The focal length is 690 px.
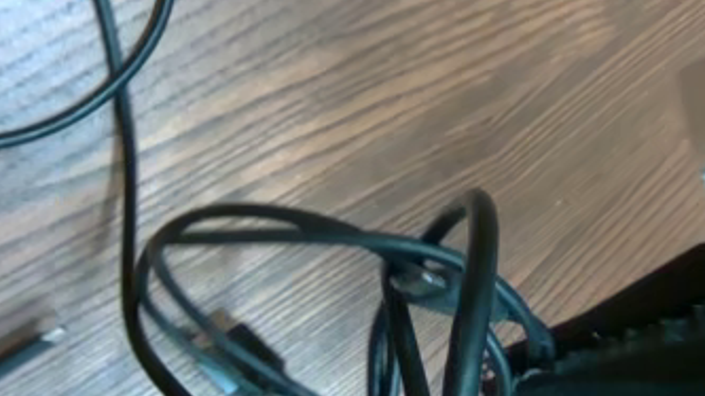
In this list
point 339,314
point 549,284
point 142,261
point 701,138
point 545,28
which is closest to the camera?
point 701,138

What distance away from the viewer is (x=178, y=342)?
11.72 inches

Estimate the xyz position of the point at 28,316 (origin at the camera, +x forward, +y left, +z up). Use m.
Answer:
(0.272, 0.118, -0.044)

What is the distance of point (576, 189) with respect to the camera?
398mm

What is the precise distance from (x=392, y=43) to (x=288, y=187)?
0.276 ft

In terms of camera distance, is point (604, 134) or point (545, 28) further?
point (604, 134)

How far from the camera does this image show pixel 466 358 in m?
0.096

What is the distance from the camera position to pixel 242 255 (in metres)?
0.307

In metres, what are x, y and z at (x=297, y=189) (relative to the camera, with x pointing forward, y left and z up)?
(0.316, 0.023, 0.003)

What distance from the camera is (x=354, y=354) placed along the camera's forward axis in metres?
0.340

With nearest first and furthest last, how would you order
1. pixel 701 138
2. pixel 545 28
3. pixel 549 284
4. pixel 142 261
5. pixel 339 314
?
pixel 701 138, pixel 142 261, pixel 339 314, pixel 545 28, pixel 549 284

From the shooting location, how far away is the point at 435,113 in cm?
34.6

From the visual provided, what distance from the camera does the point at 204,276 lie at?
0.988ft

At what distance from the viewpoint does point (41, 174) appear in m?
0.269

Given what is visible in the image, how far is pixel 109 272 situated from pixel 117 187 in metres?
0.033

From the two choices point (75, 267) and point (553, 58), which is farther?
point (553, 58)

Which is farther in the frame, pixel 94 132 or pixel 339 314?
pixel 339 314

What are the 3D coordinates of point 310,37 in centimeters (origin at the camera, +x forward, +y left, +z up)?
(31.1, 1.7, 6.9)

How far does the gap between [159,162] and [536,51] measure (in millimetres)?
205

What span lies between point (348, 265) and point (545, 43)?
16.5 cm

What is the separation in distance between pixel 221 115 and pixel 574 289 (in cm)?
23.8

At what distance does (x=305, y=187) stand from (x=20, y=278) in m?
0.116

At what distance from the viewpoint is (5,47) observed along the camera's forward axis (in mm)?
260
